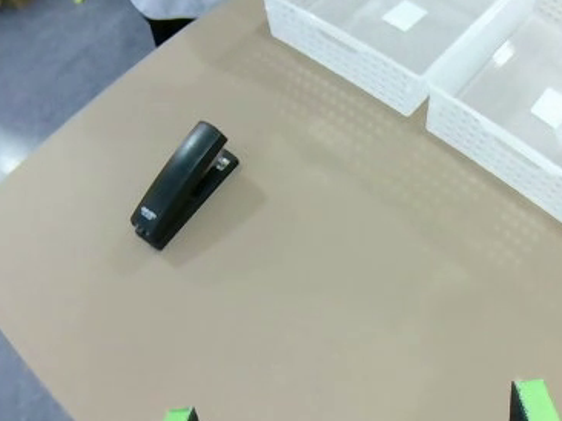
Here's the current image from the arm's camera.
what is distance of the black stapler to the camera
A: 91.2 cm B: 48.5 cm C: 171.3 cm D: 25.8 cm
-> B
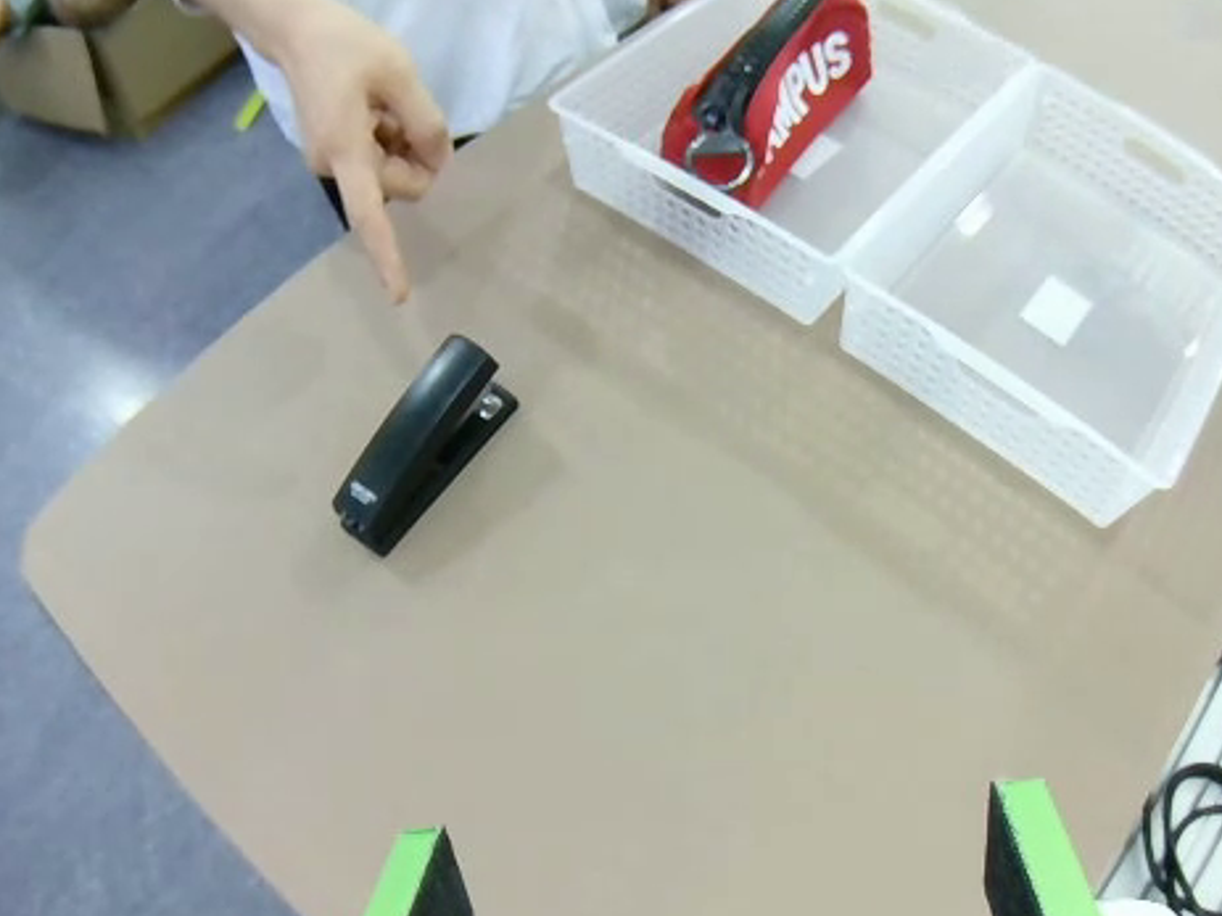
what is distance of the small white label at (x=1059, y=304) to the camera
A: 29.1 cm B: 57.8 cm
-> B
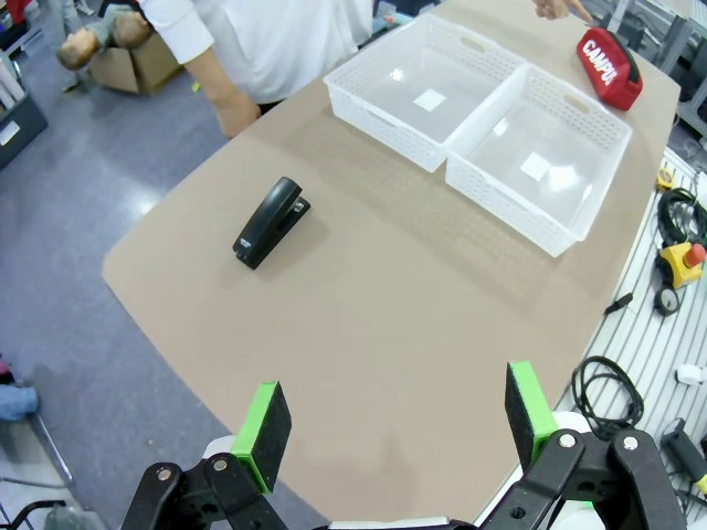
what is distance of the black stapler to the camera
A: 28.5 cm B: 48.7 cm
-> B
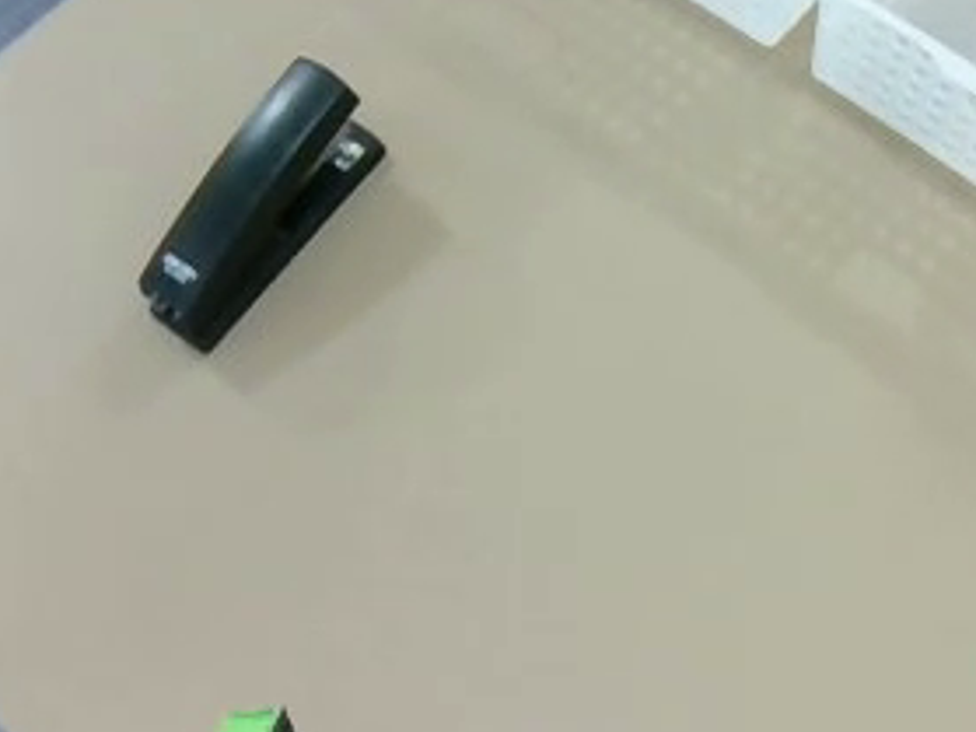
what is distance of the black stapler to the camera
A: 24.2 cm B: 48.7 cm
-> B
